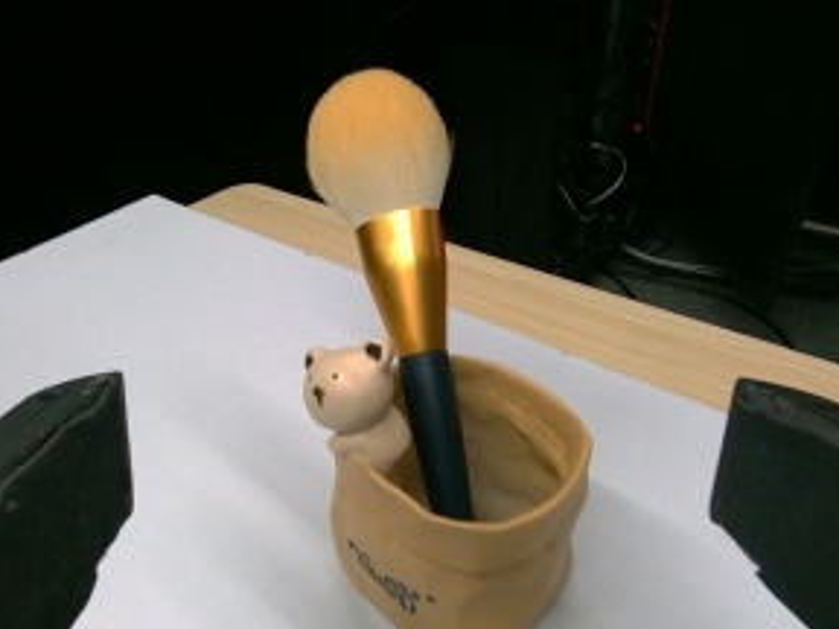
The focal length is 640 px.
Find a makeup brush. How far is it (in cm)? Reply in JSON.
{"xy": [377, 135], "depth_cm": 20.3}
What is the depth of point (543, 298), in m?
0.414
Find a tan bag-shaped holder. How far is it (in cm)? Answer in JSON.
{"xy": [464, 580], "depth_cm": 17.7}
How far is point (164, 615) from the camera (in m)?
0.237
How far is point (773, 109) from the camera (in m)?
1.158
